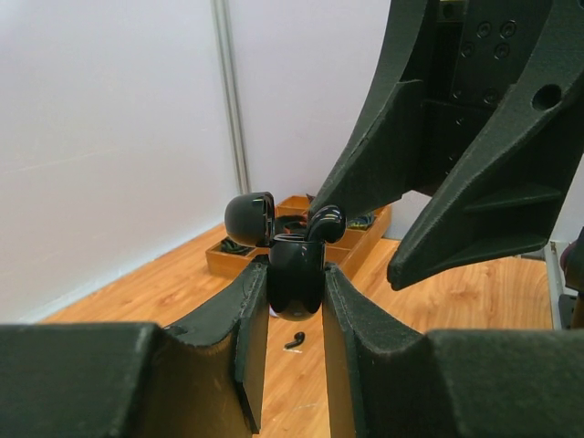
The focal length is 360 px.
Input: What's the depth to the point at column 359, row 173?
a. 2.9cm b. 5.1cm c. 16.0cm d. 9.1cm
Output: c. 16.0cm
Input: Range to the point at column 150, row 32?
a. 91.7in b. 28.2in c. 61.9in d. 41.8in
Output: b. 28.2in
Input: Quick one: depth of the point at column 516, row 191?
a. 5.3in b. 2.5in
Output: a. 5.3in
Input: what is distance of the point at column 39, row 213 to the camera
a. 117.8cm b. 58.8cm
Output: b. 58.8cm
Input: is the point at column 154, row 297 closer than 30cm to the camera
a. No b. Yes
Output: a. No
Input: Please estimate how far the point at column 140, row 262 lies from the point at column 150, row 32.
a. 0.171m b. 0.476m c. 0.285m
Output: b. 0.476m
